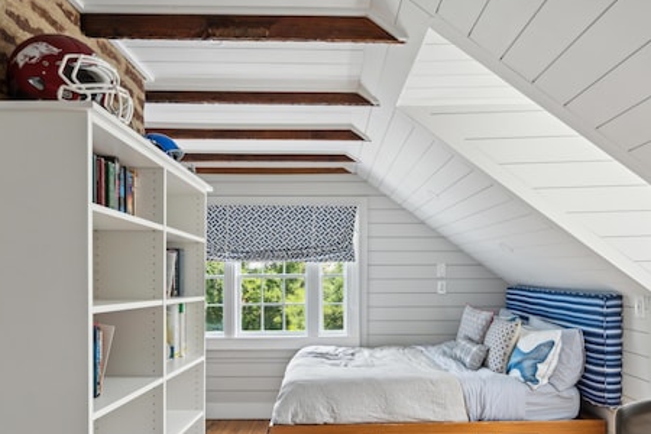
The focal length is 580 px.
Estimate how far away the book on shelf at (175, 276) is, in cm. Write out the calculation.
Endpoints: (175, 247), (175, 297)
Actual size ≈ 23.1 cm
Apparent size = 297 - 247 = 50 px
Distance from the camera = focal length · actual size / apparent size = 580 · 23.1 / 50 = 268.0 cm
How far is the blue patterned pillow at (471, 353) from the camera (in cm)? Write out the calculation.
Endpoints: (452, 350), (485, 359)
Actual size ≈ 23.3 cm
Apparent size = √((485 - 452)² + (359 - 350)²) = 34 px
Distance from the camera = focal length · actual size / apparent size = 580 · 23.3 / 34 = 397.5 cm
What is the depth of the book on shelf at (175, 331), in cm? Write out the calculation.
Endpoints: (176, 303), (176, 358)
Actual size ≈ 25.5 cm
Apparent size = 358 - 303 = 55 px
Distance from the camera = focal length · actual size / apparent size = 580 · 25.5 / 55 = 268.9 cm
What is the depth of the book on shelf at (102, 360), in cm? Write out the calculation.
Endpoints: (101, 323), (99, 397)
Actual size ≈ 25.2 cm
Apparent size = √((101 - 99)² + (397 - 323)²) = 74 px
Distance from the camera = focal length · actual size / apparent size = 580 · 25.2 / 74 = 197.5 cm
